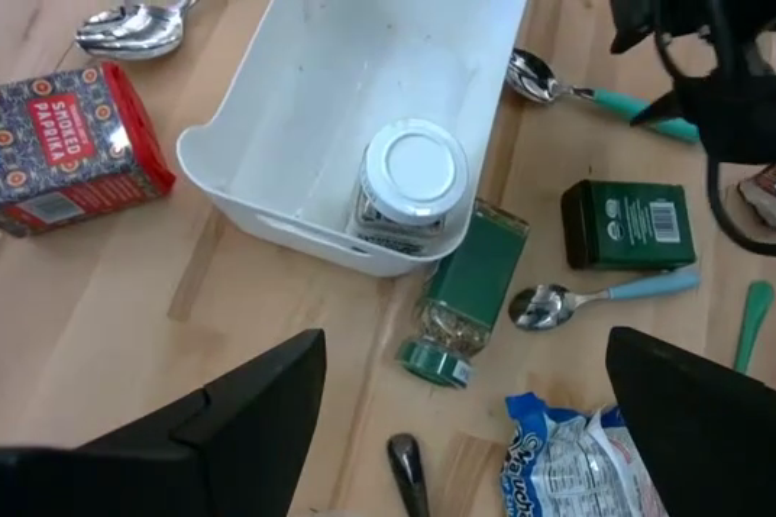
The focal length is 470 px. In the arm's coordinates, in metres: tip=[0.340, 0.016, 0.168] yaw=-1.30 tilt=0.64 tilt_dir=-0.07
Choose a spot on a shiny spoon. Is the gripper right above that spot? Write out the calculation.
Shiny spoon: at (532, 80)
Spot straight below the gripper: (371, 370)
Error right in the image ≈ 0.112 m
Error up in the image ≈ 0.208 m
Image right, in the arm's axes = (cos(yaw), sin(yaw)) = (cos(-1.30), sin(-1.30)) = (0.267, -0.964)
Image up, in the arm's axes = (-sin(yaw), cos(yaw)) = (0.964, 0.267)
Move = error right × image right + error up × image up = 0.112 × (0.267, -0.964) + 0.208 × (0.964, 0.267) = (0.230, -0.052) m
New position = tip + move = (0.340, 0.016) + (0.230, -0.052) = (0.570, -0.036) m
Length of the move = √(0.230² + (-0.052)²) = 0.236 m
Lined up (within 0.02 m)? 0.236 ≥ 0.02, so no
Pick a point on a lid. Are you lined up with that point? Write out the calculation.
Lid: at (416, 174)
Spot straight below the gripper: (371, 370)
Error right in the image ≈ 0.002 m
Error up in the image ≈ 0.076 m
Image right, in the arm's axes = (cos(yaw), sin(yaw)) = (cos(-1.30), sin(-1.30)) = (0.267, -0.964)
Image up, in the arm's axes = (-sin(yaw), cos(yaw)) = (0.964, 0.267)
Move = error right × image right + error up × image up = 0.002 × (0.267, -0.964) + 0.076 × (0.964, 0.267) = (0.074, 0.018) m
New position = tip + move = (0.340, 0.016) + (0.074, 0.018) = (0.414, 0.034) m
Length of the move = √(0.074² + 0.018²) = 0.076 m
Lined up (within 0.02 m)? 0.076 ≥ 0.02, so no
